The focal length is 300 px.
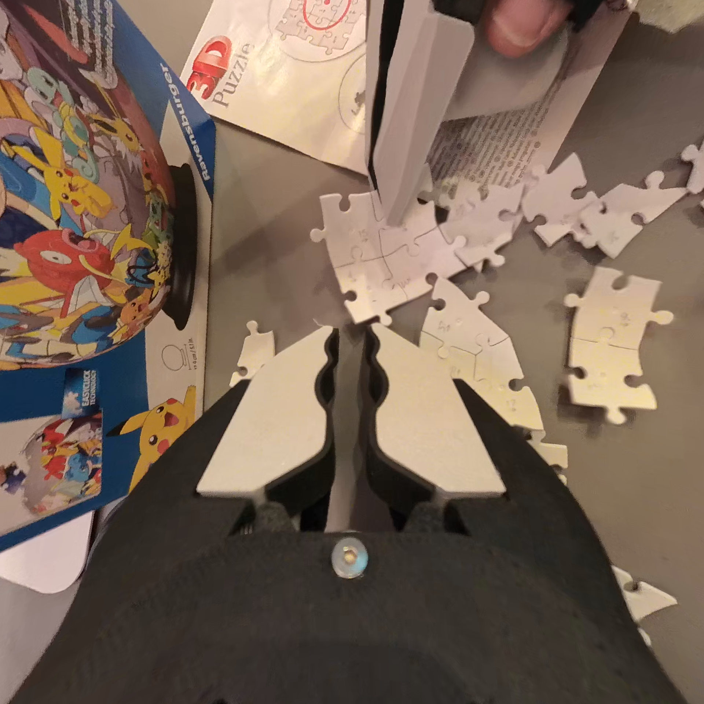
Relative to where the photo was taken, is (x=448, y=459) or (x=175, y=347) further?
(x=175, y=347)

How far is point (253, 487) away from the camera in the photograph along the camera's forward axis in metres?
0.063

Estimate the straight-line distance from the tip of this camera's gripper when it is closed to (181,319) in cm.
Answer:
8.5

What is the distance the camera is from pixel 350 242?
14.1 centimetres

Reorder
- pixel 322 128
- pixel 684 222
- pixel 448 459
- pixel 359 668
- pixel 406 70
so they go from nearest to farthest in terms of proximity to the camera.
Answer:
pixel 359 668 < pixel 448 459 < pixel 406 70 < pixel 684 222 < pixel 322 128

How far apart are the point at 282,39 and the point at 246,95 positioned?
3.5 cm

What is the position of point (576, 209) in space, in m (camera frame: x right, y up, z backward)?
(0.098, 0.063, -0.129)

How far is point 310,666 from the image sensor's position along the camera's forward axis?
0.126 feet

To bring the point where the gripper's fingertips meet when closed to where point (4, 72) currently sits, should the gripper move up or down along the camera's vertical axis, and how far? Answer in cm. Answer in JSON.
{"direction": "up", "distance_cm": 6.7}

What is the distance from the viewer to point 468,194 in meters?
0.140

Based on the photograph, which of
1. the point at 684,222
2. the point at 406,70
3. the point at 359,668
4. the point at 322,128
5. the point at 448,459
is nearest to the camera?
the point at 359,668

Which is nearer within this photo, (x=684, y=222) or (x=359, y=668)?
(x=359, y=668)

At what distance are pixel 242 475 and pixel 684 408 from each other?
0.168 meters

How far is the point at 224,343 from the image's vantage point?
0.535ft

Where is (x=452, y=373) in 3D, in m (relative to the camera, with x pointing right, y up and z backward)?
(0.046, -0.010, -0.137)

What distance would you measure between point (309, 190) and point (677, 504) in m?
0.216

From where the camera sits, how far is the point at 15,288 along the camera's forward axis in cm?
8.5

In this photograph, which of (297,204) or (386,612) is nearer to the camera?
(386,612)

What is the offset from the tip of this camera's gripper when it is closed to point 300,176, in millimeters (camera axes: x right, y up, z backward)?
(-28, 84, -15)

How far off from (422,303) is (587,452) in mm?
95

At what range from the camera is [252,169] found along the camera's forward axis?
164mm

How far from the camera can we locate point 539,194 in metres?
0.133

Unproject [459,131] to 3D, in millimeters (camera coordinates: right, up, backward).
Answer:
(52, 106, -141)

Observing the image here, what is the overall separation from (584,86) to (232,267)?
0.187 meters

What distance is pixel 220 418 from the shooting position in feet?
0.261

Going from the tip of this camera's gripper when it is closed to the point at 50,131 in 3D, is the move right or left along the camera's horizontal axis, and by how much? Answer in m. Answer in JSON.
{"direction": "left", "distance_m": 0.095}

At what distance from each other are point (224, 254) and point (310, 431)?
0.131 meters
